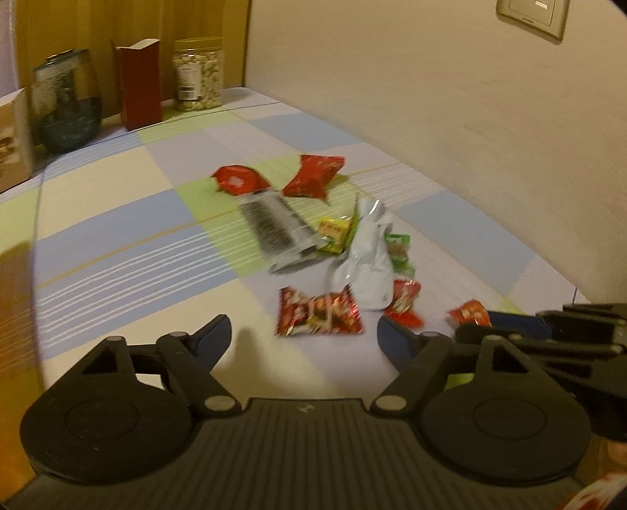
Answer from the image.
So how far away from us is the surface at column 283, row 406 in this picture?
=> 6.0 cm
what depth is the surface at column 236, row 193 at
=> 27.5 cm
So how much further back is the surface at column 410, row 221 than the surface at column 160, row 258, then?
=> 7.2 cm
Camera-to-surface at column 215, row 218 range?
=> 25.7 cm
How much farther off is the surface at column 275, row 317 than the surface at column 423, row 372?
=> 11.7 cm
